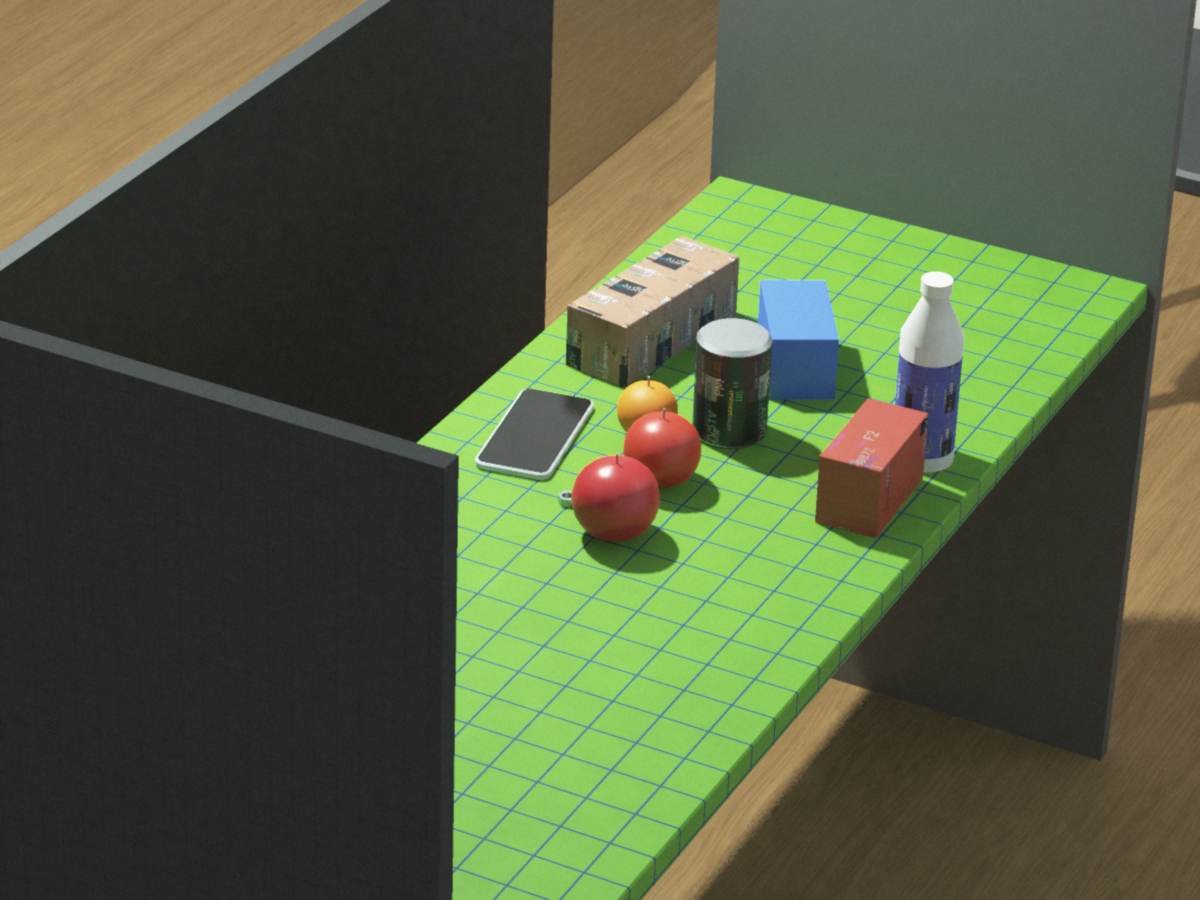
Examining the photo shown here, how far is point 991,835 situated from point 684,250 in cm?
78.0

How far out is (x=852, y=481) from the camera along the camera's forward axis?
3.60 meters

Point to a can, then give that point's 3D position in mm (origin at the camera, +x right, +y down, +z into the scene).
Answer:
(732,383), at (128, -64, 3710)

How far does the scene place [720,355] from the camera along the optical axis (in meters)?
3.70

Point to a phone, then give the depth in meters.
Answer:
[534, 434], 3.748 meters

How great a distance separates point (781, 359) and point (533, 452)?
0.917ft

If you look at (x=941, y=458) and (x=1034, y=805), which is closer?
(x=941, y=458)

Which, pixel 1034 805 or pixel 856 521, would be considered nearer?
pixel 856 521

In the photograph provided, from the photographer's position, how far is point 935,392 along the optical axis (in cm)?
368.0

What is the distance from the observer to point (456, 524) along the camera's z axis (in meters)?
2.62

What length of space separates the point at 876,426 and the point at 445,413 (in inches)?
31.18

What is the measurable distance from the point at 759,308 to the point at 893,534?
15.28 inches

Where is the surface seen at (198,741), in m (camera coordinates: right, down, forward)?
(-0.294, 0.213, 2.801)

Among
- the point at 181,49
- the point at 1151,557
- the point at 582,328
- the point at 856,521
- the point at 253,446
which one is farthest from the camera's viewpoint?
the point at 181,49

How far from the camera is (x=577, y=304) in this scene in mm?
3852

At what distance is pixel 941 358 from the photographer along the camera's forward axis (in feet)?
12.01

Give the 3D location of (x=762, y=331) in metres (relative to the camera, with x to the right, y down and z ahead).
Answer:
(0.158, -0.115, 3.732)

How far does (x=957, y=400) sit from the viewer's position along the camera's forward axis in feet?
12.15

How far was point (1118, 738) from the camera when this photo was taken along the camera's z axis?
4.42 meters
